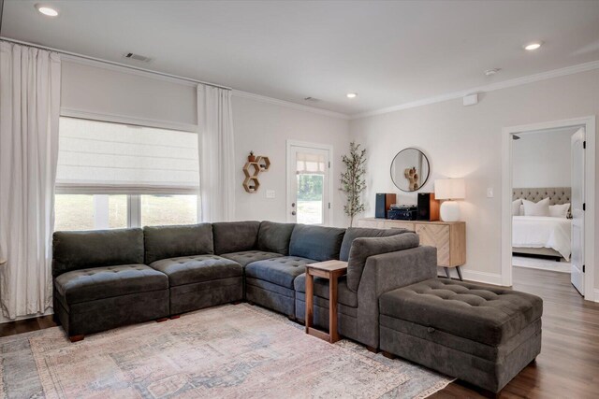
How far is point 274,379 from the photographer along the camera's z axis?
7.55 feet

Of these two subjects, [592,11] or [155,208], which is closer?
[592,11]

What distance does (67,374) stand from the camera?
2389mm

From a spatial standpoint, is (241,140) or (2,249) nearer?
(2,249)

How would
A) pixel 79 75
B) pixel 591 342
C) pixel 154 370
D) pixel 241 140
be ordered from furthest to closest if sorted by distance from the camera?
1. pixel 241 140
2. pixel 79 75
3. pixel 591 342
4. pixel 154 370

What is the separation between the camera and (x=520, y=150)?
28.7 feet

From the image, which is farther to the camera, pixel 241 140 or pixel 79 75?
pixel 241 140

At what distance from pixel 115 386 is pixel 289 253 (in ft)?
7.91

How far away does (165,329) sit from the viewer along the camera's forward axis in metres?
3.21

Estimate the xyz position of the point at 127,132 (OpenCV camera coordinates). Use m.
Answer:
(-2.00, -0.78, 4.17)

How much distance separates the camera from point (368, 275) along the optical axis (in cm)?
269

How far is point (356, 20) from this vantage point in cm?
300

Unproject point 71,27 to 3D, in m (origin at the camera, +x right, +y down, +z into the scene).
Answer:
(-2.01, -1.52, 3.15)

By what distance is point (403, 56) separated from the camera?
3.80m

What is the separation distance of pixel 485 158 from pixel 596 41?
70.8 inches

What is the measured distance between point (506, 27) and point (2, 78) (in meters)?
4.61

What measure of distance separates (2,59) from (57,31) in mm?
656

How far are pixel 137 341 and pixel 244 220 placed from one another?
231 centimetres

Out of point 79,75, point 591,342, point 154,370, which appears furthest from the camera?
point 79,75

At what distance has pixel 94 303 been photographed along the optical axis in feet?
9.91

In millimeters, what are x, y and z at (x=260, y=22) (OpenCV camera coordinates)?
(-331, -1508, 3055)

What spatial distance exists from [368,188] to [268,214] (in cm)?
198

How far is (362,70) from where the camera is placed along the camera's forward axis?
167 inches
